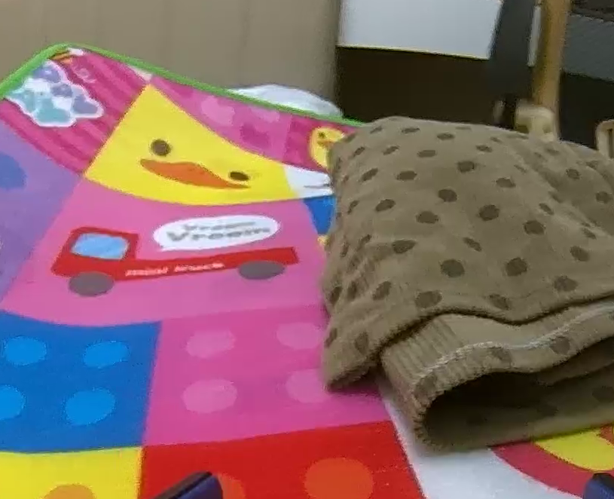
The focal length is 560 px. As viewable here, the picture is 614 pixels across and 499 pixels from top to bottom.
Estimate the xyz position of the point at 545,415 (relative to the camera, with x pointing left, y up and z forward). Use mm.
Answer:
(-91, -63, 195)

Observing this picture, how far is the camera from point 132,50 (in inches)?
49.12

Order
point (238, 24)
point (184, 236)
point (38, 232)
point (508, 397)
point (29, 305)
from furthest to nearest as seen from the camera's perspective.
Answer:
point (238, 24) → point (184, 236) → point (38, 232) → point (29, 305) → point (508, 397)

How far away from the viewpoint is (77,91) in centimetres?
49.2

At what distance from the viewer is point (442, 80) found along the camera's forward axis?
1.442 meters

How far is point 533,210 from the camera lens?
24.5 centimetres

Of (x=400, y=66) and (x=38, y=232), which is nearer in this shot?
(x=38, y=232)

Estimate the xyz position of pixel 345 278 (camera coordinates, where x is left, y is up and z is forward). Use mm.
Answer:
(-17, -13, 253)

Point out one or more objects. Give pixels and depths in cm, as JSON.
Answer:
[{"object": "folded brown dotted garment", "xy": [511, 264], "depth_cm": 22.9}, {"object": "colourful play mat", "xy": [44, 369], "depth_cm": 23.0}, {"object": "beige headboard", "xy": [114, 24], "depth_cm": 123.4}]

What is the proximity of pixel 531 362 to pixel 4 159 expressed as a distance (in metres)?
0.376

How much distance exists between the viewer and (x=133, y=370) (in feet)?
0.775

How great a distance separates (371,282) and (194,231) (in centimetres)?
19.7

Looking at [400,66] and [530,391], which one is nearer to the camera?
[530,391]

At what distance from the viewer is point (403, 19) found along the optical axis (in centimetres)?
121.3

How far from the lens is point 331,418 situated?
8.11 inches

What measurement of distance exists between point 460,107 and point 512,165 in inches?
50.83

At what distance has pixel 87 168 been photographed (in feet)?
1.451

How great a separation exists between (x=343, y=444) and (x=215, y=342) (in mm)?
88
